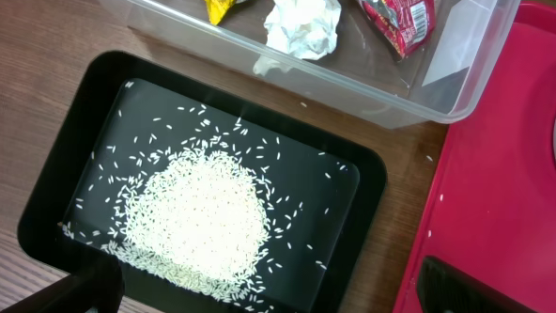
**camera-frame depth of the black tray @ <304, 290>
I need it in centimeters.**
28.4

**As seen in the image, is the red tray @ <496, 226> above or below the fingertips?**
Above.

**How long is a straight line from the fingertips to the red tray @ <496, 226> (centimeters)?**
29.3

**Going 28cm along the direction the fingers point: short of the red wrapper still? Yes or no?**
No.

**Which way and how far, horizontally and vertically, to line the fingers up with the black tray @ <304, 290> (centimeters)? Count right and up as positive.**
+3.0, -15.9

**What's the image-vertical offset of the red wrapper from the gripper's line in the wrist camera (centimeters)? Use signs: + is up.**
+7.4

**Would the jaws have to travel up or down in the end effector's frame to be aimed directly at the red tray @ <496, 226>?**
down

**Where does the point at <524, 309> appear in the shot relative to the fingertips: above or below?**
Below.

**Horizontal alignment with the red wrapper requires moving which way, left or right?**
right

